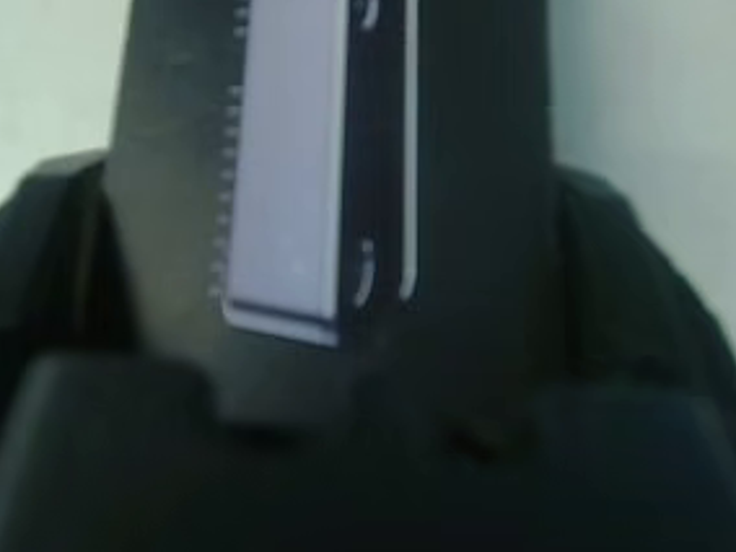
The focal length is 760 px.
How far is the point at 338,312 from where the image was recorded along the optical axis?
9.1 centimetres

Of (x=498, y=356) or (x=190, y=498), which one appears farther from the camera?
(x=498, y=356)

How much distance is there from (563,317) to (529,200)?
0.050ft

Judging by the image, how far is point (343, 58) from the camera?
0.10m

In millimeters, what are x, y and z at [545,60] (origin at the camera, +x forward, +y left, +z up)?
(103, -24, 29)

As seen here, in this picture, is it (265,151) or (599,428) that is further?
(265,151)

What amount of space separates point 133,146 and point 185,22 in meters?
0.02

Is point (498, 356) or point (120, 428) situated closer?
point (120, 428)

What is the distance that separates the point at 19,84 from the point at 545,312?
11.1cm

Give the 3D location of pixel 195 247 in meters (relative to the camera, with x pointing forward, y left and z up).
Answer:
(0.096, 0.022, 0.004)

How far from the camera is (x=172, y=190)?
0.10m

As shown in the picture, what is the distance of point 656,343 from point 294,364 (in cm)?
4.0

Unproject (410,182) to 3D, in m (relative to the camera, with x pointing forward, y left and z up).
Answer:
(0.097, -0.005, 0.012)

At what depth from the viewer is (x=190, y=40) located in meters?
0.10

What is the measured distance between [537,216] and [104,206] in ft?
0.18

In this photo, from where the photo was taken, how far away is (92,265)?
0.313 feet

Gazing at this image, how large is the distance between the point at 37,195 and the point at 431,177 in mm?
50

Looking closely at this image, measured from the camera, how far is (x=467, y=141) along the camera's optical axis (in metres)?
0.10

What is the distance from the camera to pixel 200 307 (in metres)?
0.09

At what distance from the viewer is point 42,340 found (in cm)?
8.5

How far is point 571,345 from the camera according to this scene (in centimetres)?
9.3
